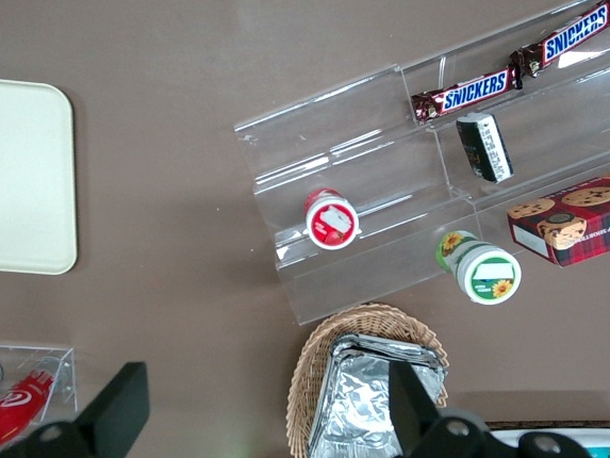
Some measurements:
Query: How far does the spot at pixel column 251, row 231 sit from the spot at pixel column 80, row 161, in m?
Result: 0.243m
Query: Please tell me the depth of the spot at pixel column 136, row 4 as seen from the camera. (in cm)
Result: 50.5cm
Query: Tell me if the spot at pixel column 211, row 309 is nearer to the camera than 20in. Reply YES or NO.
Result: NO
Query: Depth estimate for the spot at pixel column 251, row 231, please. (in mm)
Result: 588mm
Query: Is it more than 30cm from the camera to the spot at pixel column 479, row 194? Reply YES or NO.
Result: YES
